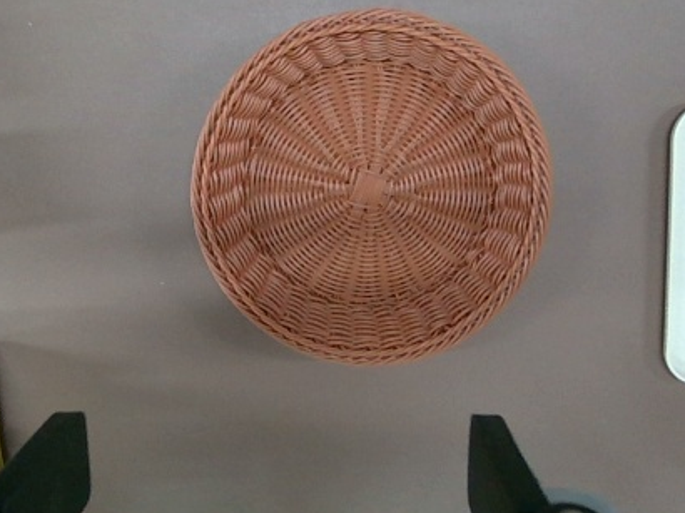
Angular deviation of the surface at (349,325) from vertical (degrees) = 38
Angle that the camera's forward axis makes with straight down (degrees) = 15
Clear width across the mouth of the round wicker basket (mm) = 270
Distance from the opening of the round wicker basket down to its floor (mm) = 47
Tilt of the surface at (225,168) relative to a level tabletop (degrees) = 55
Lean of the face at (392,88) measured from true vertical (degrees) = 87
